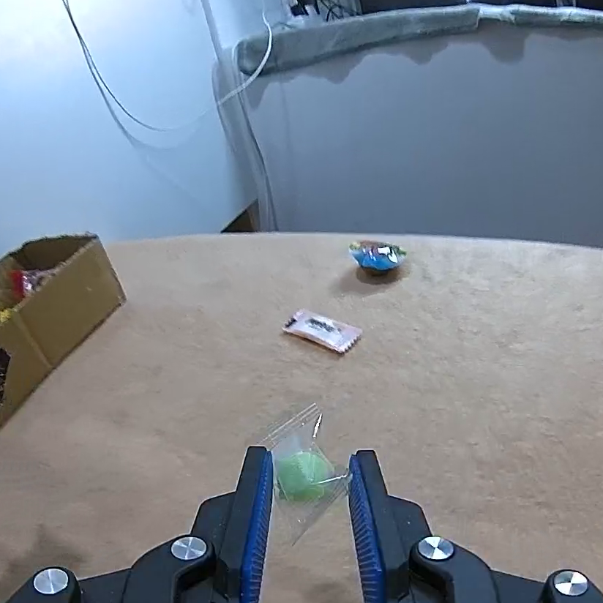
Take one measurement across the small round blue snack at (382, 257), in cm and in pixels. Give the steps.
Actual size ≈ 3.7 cm
Edges: (353, 257), (405, 257)
Size in pixels = 405 - 353 = 52 px
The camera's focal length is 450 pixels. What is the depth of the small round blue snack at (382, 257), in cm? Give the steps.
Depth = focal length × actual size / size in pixels = 450 × 3.7 / 52 = 32.0 cm
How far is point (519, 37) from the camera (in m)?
0.501
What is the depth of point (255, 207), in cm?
89.3
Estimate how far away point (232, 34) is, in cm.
70.9
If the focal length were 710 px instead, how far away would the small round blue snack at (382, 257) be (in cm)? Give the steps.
Depth = focal length × actual size / size in pixels = 710 × 3.7 / 52 = 50.5 cm
